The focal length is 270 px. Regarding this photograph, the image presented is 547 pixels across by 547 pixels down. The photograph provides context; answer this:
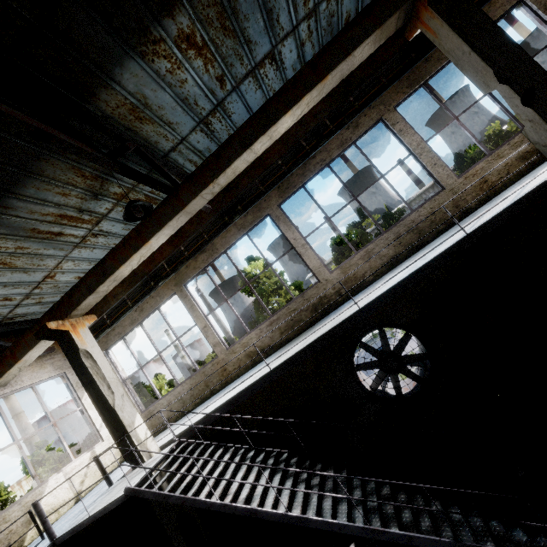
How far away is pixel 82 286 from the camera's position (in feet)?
20.8

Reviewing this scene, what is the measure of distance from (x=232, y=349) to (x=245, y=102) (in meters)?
6.98

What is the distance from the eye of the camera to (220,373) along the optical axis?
8844 mm

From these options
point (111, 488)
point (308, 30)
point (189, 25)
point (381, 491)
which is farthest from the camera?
point (308, 30)

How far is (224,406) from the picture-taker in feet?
20.4

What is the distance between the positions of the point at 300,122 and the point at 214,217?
3.84 m

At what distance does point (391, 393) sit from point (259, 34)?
9259 millimetres

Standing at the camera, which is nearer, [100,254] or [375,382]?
[375,382]

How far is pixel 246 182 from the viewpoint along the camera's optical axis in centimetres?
855

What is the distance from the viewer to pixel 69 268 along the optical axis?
7.95 meters

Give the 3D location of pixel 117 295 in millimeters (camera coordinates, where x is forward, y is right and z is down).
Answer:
(9805, -5592, 781)

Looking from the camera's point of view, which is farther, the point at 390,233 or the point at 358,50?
the point at 390,233

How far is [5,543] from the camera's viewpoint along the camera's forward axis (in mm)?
5949

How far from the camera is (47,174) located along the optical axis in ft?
17.1

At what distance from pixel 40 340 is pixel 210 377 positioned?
15.2ft

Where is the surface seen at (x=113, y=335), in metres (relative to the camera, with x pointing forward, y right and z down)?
(9.88, -5.79, 2.24)

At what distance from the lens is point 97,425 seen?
8.92 meters

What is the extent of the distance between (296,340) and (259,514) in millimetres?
4141

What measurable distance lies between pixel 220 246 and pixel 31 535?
8304mm

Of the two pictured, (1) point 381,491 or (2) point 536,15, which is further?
(2) point 536,15

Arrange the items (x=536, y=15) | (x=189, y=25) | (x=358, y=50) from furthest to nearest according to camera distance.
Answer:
(x=536, y=15), (x=358, y=50), (x=189, y=25)

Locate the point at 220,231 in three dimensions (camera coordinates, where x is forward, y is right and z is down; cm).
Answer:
(870, -167, -135)

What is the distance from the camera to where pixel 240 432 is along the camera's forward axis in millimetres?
8695
